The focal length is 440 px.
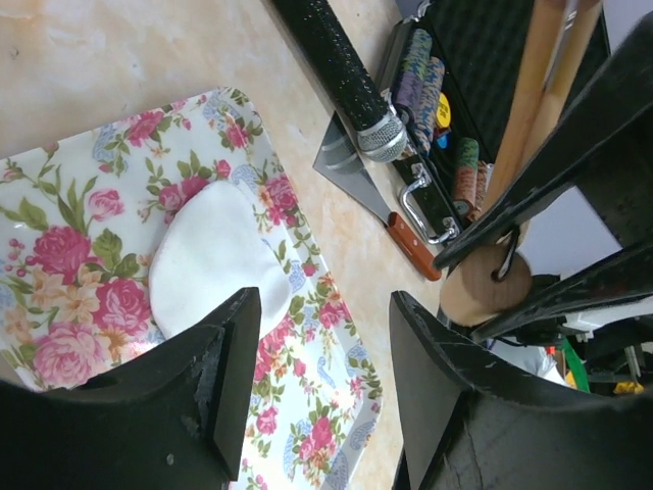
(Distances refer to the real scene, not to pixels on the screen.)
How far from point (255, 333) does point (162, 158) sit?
6.62 inches

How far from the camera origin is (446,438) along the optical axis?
0.248 ft

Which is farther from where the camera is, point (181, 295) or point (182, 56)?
point (182, 56)

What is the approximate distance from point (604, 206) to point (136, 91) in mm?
255

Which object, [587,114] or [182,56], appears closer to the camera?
[587,114]

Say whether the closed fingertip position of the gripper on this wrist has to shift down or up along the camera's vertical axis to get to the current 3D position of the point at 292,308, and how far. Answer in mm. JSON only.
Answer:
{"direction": "down", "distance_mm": 29}

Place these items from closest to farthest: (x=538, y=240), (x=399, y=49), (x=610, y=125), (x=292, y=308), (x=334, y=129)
(x=610, y=125) → (x=292, y=308) → (x=334, y=129) → (x=399, y=49) → (x=538, y=240)

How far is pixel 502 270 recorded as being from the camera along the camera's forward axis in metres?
0.187

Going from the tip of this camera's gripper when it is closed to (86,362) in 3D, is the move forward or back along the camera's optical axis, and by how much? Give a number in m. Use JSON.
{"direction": "forward", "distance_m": 0.058}

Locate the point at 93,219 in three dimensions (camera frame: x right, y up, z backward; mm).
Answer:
(-119, 13, -222)

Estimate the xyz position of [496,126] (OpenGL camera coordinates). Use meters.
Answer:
(0.270, 0.189, -0.702)

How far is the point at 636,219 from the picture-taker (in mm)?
183

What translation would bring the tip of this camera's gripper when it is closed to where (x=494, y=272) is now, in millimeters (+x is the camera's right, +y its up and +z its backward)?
(73, 8, -39)

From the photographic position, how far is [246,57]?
347 mm

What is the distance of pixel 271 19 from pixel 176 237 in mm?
237

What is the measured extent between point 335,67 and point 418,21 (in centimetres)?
25.2

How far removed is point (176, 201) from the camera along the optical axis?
0.876ft

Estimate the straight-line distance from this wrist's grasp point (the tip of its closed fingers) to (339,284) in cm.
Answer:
25.1

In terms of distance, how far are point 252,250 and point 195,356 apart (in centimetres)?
22.0

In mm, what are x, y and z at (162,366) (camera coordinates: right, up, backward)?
(-30, -22, -80)

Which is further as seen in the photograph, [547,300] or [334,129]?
[334,129]

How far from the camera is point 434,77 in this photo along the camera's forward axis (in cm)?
58.3

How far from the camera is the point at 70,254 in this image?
21.0 centimetres

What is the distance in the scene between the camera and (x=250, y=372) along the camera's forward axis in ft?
0.423

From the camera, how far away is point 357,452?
1.166ft

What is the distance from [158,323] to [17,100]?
128 millimetres

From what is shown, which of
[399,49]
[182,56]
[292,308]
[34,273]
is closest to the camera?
[34,273]
